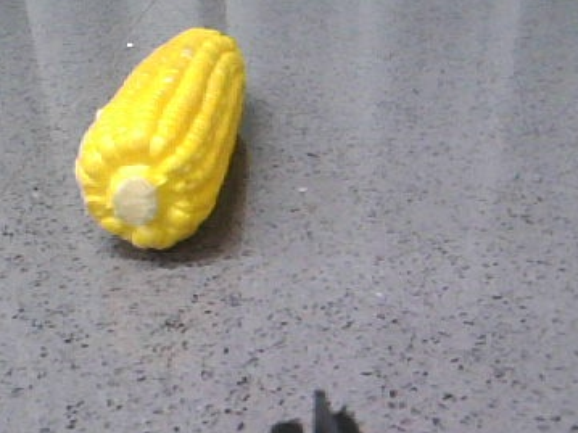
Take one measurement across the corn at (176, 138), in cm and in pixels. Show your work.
Physical size ≈ 4.9 cm
Edges: (98, 111), (231, 157)
Size in pixels = √((231 - 98)² + (157 - 111)²) = 141 px
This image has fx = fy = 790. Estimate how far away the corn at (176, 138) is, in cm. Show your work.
Distance from the camera = focal length × physical size / size in pixels = 790 × 4.9 / 141 = 27.5 cm
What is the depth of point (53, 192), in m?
0.32
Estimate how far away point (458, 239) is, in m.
0.29
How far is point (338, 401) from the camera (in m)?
0.21
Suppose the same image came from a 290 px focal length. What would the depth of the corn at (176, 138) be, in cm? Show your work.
Distance from the camera = focal length × physical size / size in pixels = 290 × 4.9 / 141 = 10.1 cm
